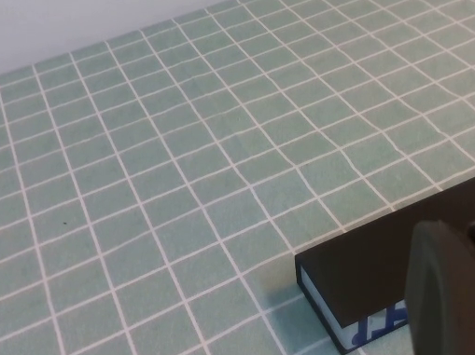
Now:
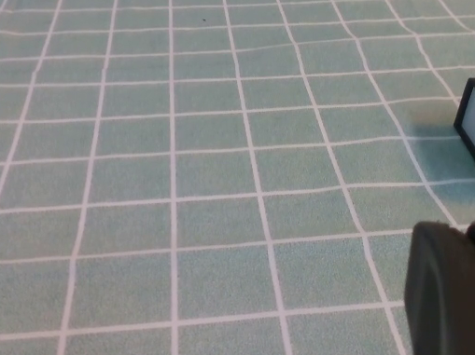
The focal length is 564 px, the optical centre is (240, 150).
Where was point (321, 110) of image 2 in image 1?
[190, 303]
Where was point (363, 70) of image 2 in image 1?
[215, 240]
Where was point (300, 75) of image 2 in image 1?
[165, 264]
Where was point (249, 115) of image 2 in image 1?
[131, 332]
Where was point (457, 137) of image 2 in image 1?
[302, 295]
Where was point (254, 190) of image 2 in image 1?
out of view
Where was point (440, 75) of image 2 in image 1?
[277, 225]
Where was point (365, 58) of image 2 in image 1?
[214, 226]
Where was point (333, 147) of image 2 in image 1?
[209, 346]
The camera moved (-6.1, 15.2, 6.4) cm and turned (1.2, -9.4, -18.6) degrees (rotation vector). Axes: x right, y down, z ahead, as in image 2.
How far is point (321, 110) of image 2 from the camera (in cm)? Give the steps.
Same point in image 1: (190, 303)
Lens distortion: small
Without the rotation = (190, 303) rotated by (-1.2, 9.4, 18.6) degrees = (233, 305)
Shift in y = 305 - 110 = 195 px
Pixels from centre = 305 - 150 = 155 px
Depth = (focal length * move down - pixels from centre * move ahead) / shift = (564 * 15.2 - 155 * 6.4) / 195 = (8572.8 - 992) / 195 = 7580.8 / 195 = 38.9 cm
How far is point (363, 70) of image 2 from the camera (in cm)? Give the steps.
Same point in image 1: (215, 240)
Lens distortion: small
Without the rotation = (215, 240) rotated by (-1.2, 9.4, 18.6) degrees = (277, 254)
Shift in y = 254 - 70 = 184 px
Pixels from centre = 254 - 150 = 104 px
Depth = (focal length * move down - pixels from centre * move ahead) / shift = (564 * 15.2 - 104 * 6.4) / 184 = (8572.8 - 665.6) / 184 = 7907.2 / 184 = 43.0 cm
